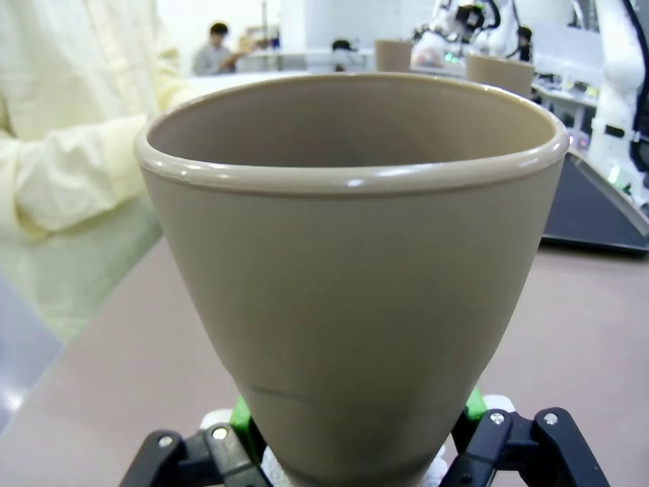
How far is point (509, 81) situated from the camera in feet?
1.100

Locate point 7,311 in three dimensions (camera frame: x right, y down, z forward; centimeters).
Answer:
(-124.5, 24.7, 104.6)

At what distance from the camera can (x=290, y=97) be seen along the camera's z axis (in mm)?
98

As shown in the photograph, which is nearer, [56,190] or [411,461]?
[411,461]

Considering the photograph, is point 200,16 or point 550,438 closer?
point 550,438

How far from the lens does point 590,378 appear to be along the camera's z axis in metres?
0.183

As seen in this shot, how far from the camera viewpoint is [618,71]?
0.549 metres

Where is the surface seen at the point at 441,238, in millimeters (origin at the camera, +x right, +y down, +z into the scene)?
(16, -1, 47)

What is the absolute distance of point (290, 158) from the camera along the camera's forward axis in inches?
4.19

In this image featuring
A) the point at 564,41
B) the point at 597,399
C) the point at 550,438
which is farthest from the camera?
the point at 564,41

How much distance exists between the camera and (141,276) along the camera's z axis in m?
0.289

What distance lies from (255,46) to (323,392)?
3.881 m

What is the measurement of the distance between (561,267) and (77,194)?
51.9 cm

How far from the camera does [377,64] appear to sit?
70.0 centimetres

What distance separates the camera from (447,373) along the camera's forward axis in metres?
0.068

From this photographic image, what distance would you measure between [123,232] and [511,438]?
51.3 centimetres

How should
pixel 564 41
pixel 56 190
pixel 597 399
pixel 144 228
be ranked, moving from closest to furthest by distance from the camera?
pixel 597 399 → pixel 56 190 → pixel 144 228 → pixel 564 41

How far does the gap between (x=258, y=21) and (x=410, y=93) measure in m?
4.065

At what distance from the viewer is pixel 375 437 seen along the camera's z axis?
78 mm

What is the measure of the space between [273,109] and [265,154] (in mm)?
13

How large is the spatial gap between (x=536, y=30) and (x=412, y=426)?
7.765ft

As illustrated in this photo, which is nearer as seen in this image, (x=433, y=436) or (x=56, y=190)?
(x=433, y=436)

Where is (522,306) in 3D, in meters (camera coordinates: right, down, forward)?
(0.148, 0.043, 0.246)
